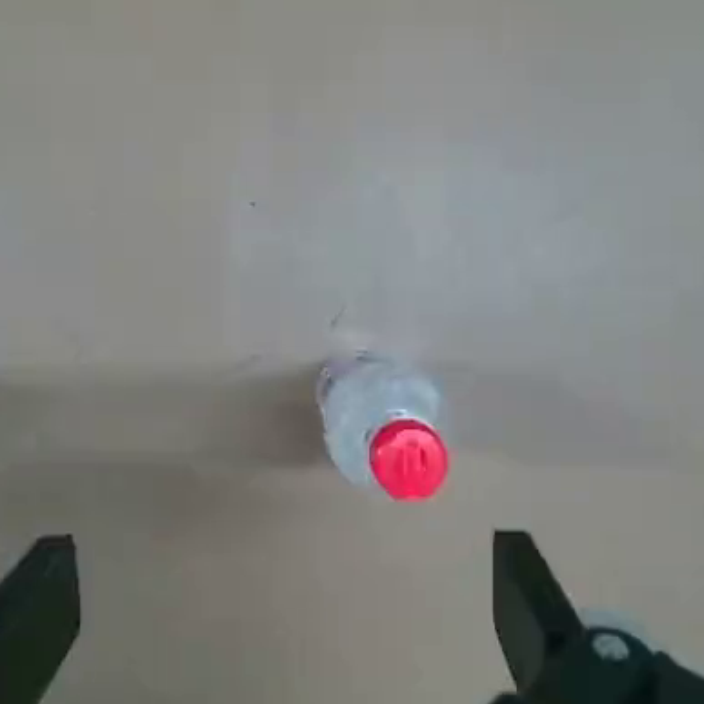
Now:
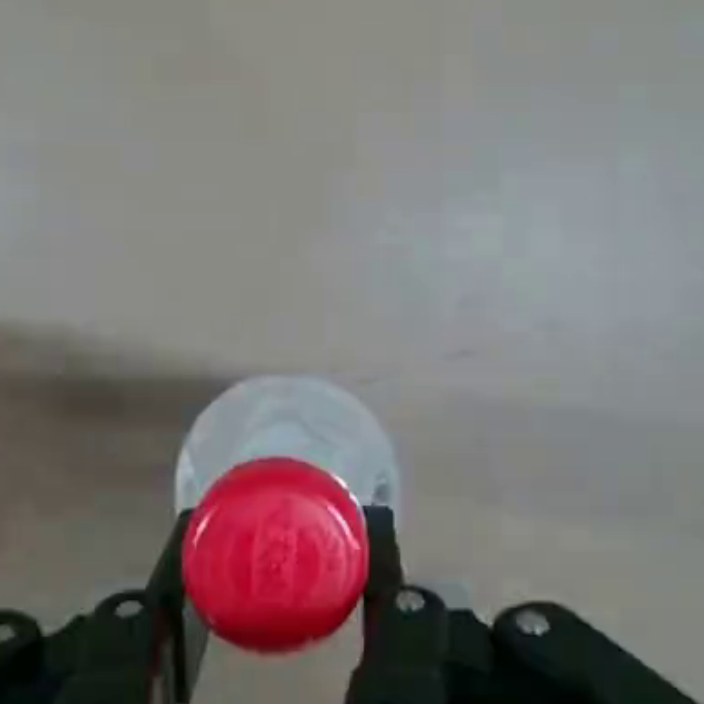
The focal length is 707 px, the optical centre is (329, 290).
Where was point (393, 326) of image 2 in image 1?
[160, 349]
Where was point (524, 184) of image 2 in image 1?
[273, 211]
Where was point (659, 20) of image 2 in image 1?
[387, 54]
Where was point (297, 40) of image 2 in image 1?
[56, 90]
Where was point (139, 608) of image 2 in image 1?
on the gripper
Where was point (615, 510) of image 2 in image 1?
[375, 505]
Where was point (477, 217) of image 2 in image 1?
[231, 244]
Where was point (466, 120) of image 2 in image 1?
[216, 155]
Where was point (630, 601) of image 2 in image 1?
[394, 588]
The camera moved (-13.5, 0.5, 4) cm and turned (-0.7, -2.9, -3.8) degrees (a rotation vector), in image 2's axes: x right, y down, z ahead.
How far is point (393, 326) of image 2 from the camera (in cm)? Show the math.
Same point in image 1: (160, 349)
Lens distortion: small
Corrected for the turn = (160, 349) rotated by (0.7, 2.9, 3.8) degrees = (194, 330)
Shift in x = 194 - 393 = -199 px
Pixels from centre = 194 - 329 = -135 px
Depth = (focal length · move right - pixels from centre · move ahead) / shift = (707 · (-13.5) - (-135) · 4) / (-199) = (-9544.5 - (-540)) / (-199) = -9004.5 / (-199) = 45.2 cm
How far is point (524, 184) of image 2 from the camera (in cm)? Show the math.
Same point in image 1: (273, 211)
Lens distortion: small
Corrected for the turn = (273, 211) rotated by (0.7, 2.9, 3.8) degrees = (314, 200)
Shift in x = 314 - 524 = -210 px
Pixels from centre = 314 - 329 = -15 px
Depth = (focal length · move right - pixels from centre · move ahead) / shift = (707 · (-13.5) - (-15) · 4) / (-210) = (-9544.5 - (-60)) / (-210) = -9484.5 / (-210) = 45.2 cm
